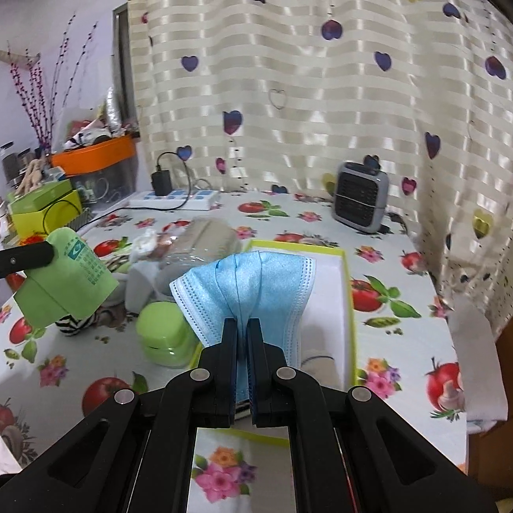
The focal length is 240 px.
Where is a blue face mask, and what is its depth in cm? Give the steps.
Pixel: (264, 285)
Edges: (203, 343), (314, 274)
Size in the image = √((314 − 203)² + (343 − 274)²) = 131 px
Real size ≈ 7.6 cm
Depth = focal length × real size ÷ size in the image = 240 × 7.6 ÷ 131 = 13.9 cm
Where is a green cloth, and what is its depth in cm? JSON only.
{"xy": [76, 282], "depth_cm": 16.8}
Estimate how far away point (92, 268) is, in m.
0.181
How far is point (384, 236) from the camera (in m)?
0.450
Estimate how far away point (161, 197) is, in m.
0.624
